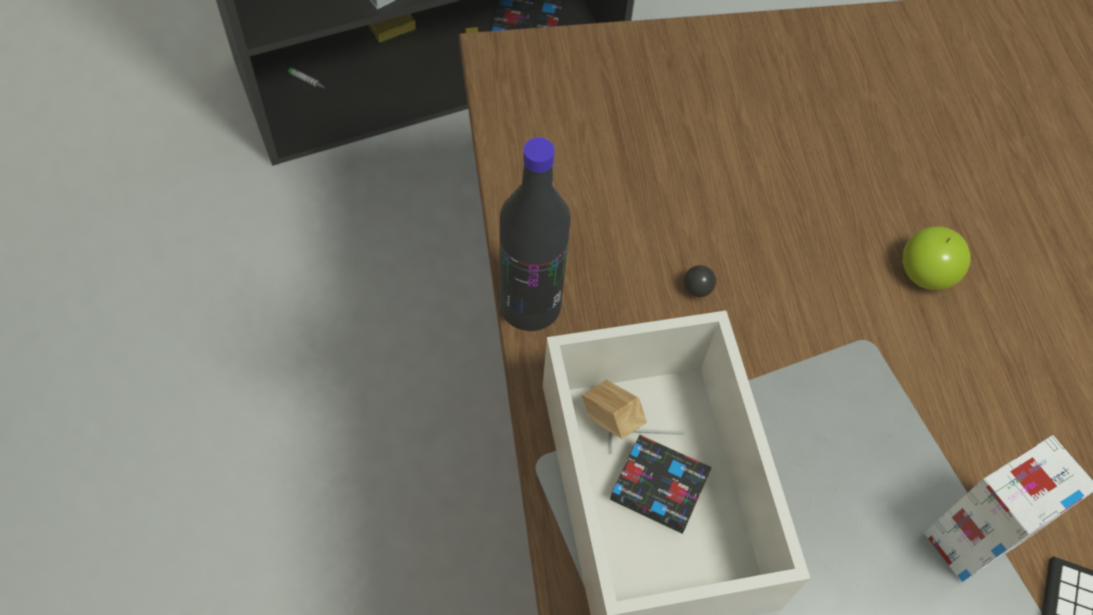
Depth of the bottle located at 533,243 from the viewer? Answer in inches. Digits only. 44.2
Please compute the straight-line distance between the box located at 660,484 and the hex key located at 642,431. Answer in inches. Digits only. 3.0
i need the depth for the box located at 660,484
Answer in inches. Digits only. 45.8
Which of these two is further from the camera: the hex key located at 642,431, pixel 107,531? pixel 107,531
Estimate the real-world distance between pixel 563,545 and the bottle located at 533,243. Answer in inches. Digits only. 12.9
